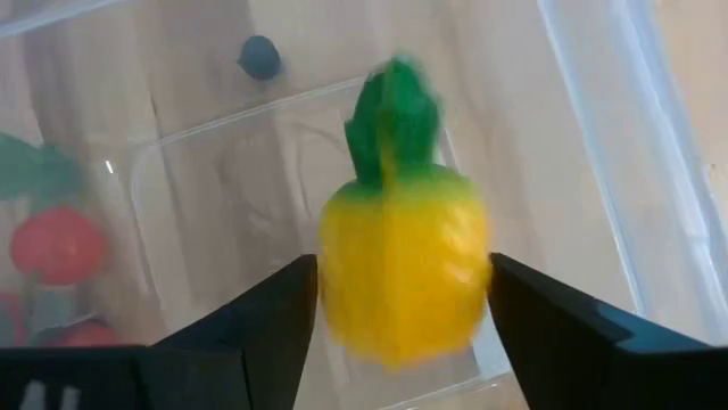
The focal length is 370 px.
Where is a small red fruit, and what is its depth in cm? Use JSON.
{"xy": [59, 246], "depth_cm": 13.7}
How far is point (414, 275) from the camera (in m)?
0.086
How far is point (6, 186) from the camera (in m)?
0.137
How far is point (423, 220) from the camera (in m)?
0.087
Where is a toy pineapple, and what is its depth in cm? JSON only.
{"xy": [403, 261], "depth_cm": 8.6}
